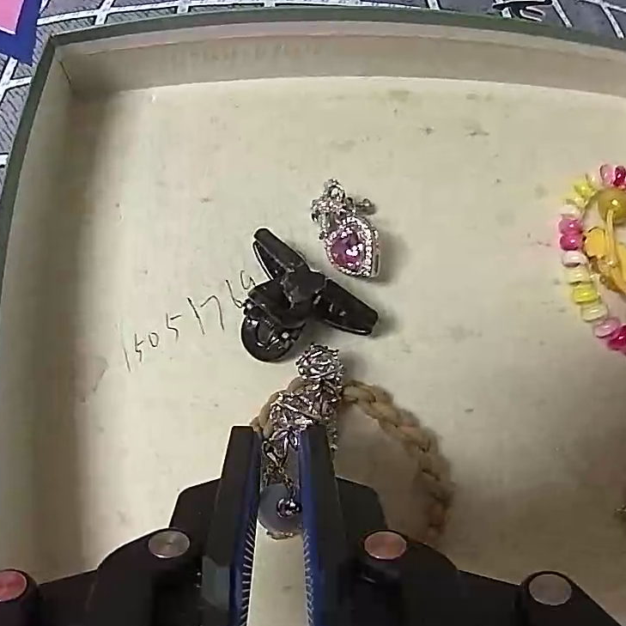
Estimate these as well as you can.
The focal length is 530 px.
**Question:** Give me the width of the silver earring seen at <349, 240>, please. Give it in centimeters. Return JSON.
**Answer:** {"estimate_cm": 1.7}

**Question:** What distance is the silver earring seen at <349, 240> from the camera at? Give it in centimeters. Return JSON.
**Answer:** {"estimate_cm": 15.7}

